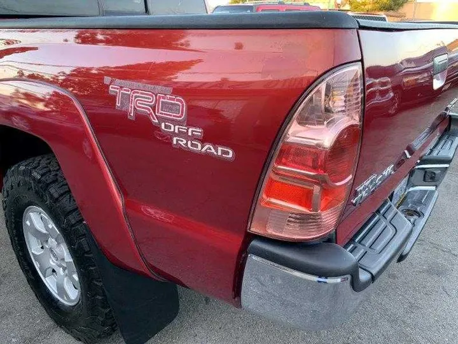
Prompt: Could you tell me whether the tail light red lens at (313, 162) would fit into a gap 0.3 m wide?
Response: yes

Prompt: Could you tell me whether the off-road tire at (74, 232) would fit into a gap 0.4 m wide?
Response: yes

Prompt: What's the distance from my viewpoint to the tail light red lens at (313, 162)? A rough figure will do. Answer in a sentence.
Response: It's 1.4 m away.

Prompt: The trd decal at (163, 114) or the off-road tire at (74, 232): which one is nearer the camera? Tell me briefly.
Response: the trd decal

Prompt: The trd decal at (163, 114) — real length? A rough figure will do. Tell me briefly.
Response: around 0.4 m

Prompt: Guess the length of the tail light red lens at (313, 162). A rough figure will do. Answer in a sentence.
Response: It measures roughly 0.5 m.

Prompt: Okay, and how long is the off-road tire at (74, 232)? A rough figure will do. Answer in a sentence.
Response: I make the off-road tire at (74, 232) about 0.7 m.

